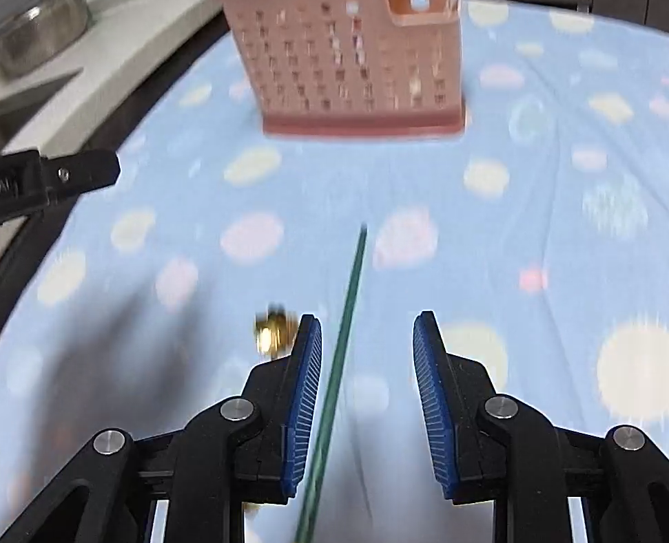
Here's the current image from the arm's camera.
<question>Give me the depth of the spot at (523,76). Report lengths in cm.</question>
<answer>Approx. 35.9 cm</answer>
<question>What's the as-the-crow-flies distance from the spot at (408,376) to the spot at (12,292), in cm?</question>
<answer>Approx. 39.2 cm</answer>
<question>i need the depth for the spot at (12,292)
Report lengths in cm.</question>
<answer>Approx. 34.7 cm</answer>
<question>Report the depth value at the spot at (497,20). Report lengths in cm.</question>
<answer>Approx. 42.6 cm</answer>
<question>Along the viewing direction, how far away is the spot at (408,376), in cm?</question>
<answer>Approx. 22.1 cm</answer>
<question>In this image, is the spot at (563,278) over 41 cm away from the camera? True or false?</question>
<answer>False</answer>
